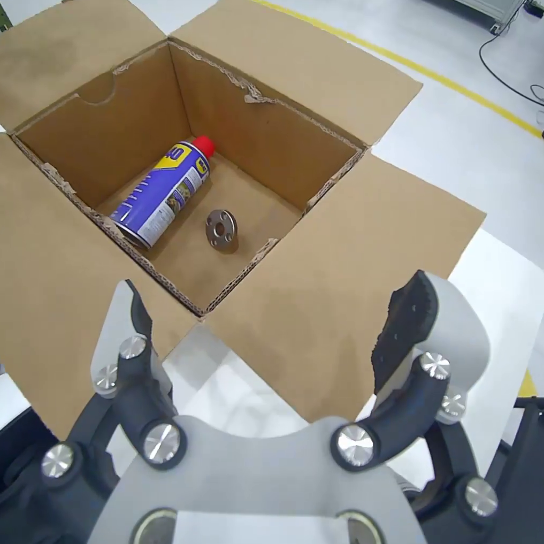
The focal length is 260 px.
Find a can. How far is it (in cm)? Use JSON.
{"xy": [163, 191], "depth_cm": 33.7}
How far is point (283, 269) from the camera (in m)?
0.208
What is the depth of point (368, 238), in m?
0.216
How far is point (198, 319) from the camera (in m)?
0.189
